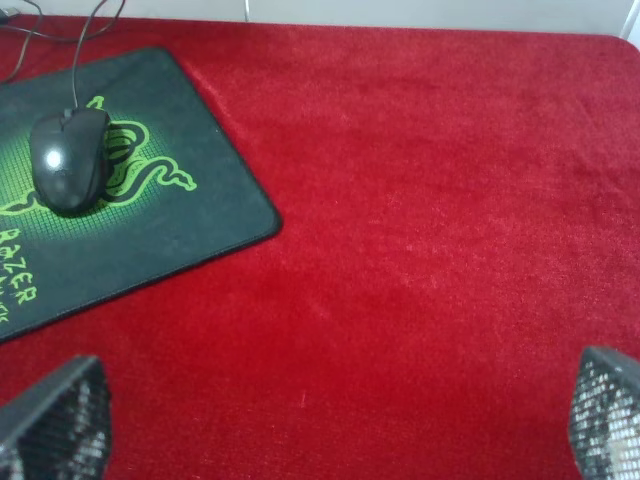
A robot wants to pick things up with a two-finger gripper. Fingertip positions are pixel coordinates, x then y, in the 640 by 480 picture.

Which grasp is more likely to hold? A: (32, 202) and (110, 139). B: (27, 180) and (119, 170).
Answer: B

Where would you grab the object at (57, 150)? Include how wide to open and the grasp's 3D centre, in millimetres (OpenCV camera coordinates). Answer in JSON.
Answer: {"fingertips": [[25, 165], [123, 160]], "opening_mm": 76, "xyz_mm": [-200, -63, 497]}

